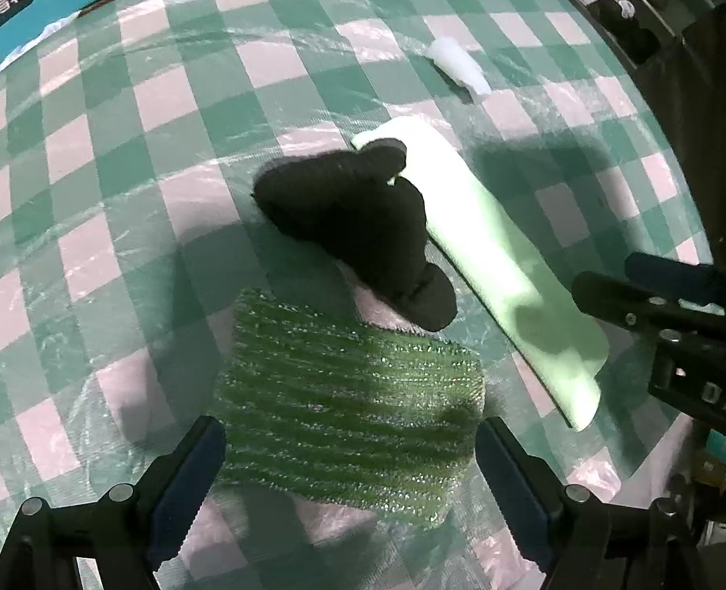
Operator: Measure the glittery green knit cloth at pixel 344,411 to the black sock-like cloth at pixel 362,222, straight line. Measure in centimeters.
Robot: 6.8 cm.
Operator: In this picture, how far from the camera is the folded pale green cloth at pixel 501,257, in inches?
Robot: 6.4 in.
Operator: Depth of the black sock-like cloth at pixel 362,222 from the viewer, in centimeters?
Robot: 12.2 cm.
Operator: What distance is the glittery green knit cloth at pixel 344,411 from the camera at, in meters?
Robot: 0.124 m.
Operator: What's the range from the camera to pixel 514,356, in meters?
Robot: 0.150 m.
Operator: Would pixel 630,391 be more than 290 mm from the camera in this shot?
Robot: No.
